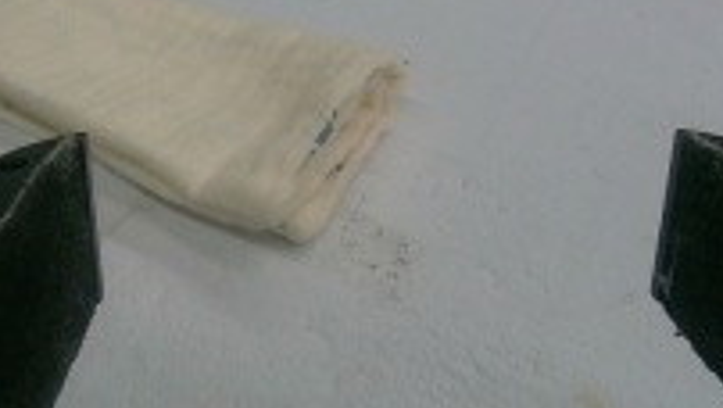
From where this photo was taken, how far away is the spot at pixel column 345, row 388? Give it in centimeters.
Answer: roughly 17.9 cm
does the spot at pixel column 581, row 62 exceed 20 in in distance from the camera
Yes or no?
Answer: no
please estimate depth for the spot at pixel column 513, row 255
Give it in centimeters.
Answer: roughly 20.7 cm
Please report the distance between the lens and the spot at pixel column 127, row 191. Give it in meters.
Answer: roughly 0.215 m
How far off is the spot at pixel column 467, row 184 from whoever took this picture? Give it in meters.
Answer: roughly 0.224 m
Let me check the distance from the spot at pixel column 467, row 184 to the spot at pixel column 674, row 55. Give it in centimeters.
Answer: roughly 9.9 cm
